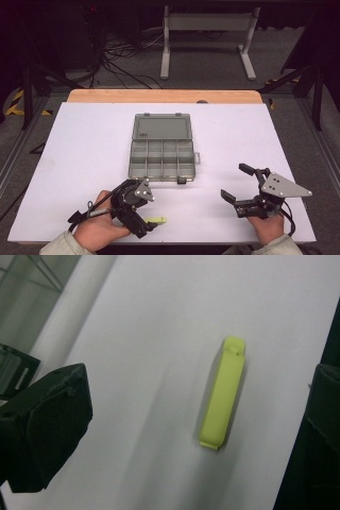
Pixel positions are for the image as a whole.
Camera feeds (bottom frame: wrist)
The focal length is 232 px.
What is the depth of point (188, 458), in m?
0.13
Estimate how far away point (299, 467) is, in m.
0.14
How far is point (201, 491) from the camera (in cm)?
13.2
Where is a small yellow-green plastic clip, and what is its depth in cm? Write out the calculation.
Pixel: (222, 394)
Endpoints: (209, 447), (237, 337)
Apparent size = √((237 - 209)² + (447 - 337)²) = 114 px
Actual size ≈ 6.7 cm
Distance = focal length × actual size / apparent size = 232 × 6.7 / 114 = 13.6 cm
